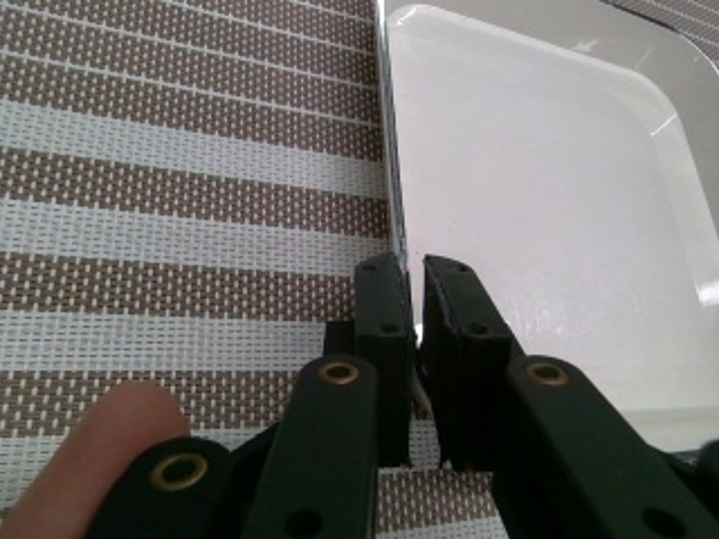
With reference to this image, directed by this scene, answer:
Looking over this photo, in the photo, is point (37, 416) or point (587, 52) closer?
point (37, 416)

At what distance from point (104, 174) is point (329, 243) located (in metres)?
0.05

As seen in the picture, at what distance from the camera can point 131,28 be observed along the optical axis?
0.12 meters

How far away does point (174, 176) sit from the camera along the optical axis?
0.369 ft

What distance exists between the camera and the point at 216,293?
0.355ft

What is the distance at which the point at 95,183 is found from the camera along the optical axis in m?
0.11

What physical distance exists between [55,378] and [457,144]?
0.12 m

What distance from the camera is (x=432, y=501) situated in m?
0.11

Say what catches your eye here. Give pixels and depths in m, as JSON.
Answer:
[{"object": "plate", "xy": [567, 212], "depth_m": 0.158}]

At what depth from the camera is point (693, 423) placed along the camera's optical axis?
14.3cm

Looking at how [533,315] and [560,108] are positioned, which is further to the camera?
[560,108]

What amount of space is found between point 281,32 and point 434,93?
4.9 centimetres

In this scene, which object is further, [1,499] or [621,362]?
[621,362]

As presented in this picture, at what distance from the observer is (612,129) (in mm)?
181

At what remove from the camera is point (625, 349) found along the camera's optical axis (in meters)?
0.15

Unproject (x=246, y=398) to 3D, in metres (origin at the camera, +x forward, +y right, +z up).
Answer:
(0.103, -0.024, -0.027)

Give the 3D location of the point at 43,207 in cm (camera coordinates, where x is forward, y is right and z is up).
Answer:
(10.0, -6.5, 1.3)

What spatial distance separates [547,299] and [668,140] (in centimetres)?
10.7
